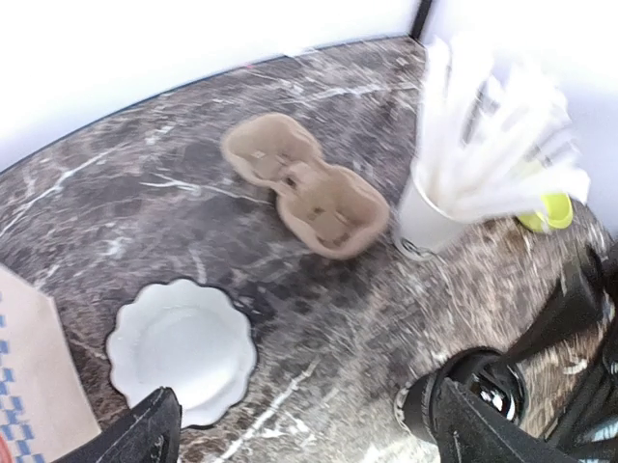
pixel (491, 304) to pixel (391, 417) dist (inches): 7.2
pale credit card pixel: No pale credit card in this image
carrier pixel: (309, 188)
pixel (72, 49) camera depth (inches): 13.8
